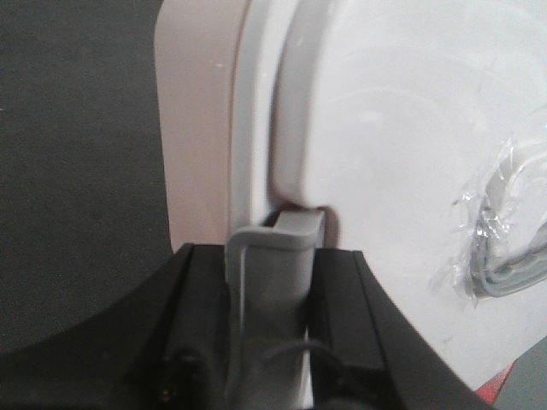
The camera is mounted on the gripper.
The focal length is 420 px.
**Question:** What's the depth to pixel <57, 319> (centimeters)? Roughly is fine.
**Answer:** about 36 cm

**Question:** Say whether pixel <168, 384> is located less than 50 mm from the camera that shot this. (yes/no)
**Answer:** no

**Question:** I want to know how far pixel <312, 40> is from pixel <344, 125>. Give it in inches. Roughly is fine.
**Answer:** about 1 in

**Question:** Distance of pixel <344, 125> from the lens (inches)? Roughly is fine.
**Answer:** about 4 in

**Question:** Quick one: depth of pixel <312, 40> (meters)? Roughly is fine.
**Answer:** about 0.09 m

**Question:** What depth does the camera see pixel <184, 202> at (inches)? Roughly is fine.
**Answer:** about 5 in

